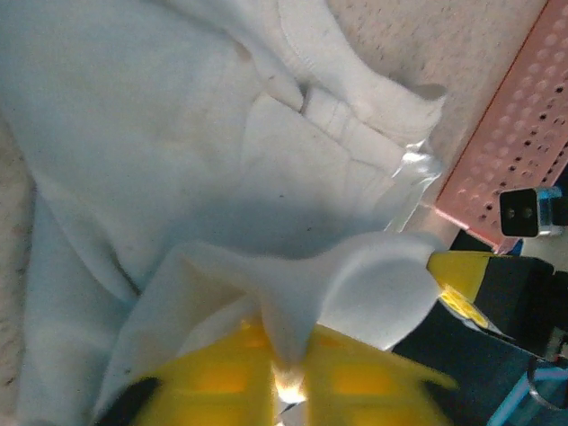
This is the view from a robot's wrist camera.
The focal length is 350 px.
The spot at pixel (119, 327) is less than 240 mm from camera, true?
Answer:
Yes
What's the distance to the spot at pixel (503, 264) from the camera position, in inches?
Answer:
Its depth is about 9.7 in.
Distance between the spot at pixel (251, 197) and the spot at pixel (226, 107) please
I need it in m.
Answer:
The distance is about 0.047 m.
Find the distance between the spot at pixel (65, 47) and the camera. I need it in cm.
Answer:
Close to 9.0 cm.
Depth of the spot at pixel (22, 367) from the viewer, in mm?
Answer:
Approximately 128 mm.
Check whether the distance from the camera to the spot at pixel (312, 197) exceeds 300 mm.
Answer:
No
